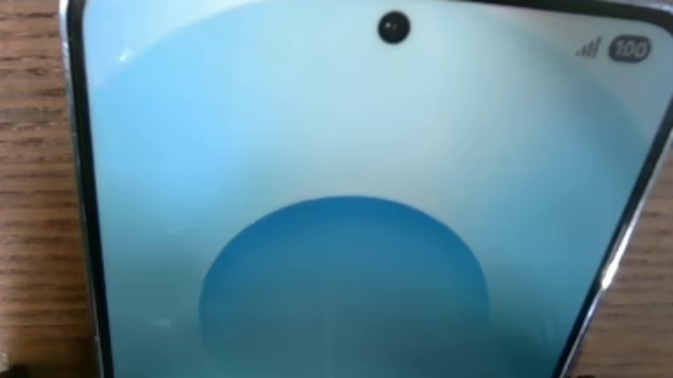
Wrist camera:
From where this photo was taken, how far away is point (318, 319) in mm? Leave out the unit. 79
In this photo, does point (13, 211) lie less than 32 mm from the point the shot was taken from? no
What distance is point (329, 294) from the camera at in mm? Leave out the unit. 77
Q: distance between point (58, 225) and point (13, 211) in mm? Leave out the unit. 6
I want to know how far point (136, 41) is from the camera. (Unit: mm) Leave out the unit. 60
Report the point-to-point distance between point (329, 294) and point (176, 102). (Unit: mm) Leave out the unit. 32
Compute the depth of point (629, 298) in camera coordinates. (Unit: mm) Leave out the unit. 94
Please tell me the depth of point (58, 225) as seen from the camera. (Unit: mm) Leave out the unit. 79
